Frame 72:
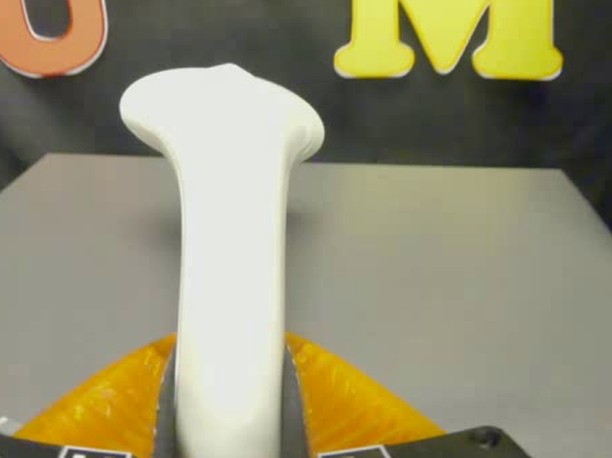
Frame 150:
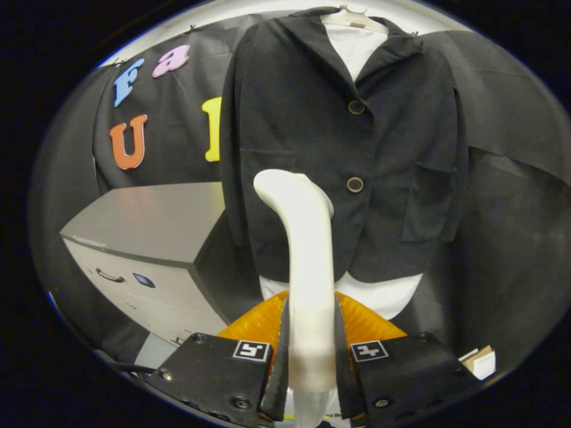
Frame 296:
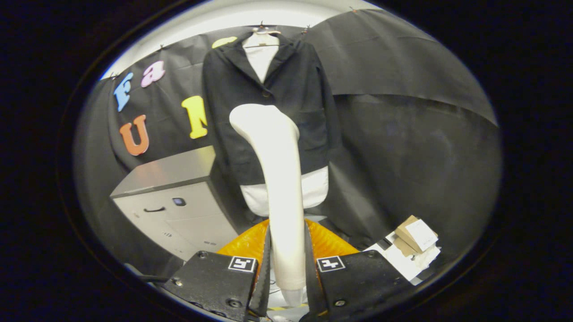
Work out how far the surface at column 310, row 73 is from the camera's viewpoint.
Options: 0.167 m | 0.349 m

0.349 m

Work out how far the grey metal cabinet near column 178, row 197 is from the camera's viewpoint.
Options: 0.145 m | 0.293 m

0.293 m

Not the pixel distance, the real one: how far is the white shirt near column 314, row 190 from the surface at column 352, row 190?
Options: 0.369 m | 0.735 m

0.369 m

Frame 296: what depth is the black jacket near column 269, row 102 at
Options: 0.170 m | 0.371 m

0.371 m

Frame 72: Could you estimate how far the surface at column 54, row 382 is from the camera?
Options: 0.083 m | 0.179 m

0.179 m

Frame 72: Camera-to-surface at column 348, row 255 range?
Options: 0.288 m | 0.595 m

0.288 m

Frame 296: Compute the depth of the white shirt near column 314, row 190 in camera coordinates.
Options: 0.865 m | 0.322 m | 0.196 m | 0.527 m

0.527 m

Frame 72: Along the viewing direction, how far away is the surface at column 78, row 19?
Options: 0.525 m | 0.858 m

0.525 m

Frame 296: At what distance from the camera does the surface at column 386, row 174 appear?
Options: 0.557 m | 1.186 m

0.557 m

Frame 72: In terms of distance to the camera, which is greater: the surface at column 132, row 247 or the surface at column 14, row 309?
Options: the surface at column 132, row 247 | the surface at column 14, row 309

the surface at column 132, row 247

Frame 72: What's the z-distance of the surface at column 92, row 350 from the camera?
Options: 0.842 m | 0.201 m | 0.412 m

0.201 m

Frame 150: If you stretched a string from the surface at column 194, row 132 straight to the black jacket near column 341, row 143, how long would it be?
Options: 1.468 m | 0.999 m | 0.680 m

0.680 m

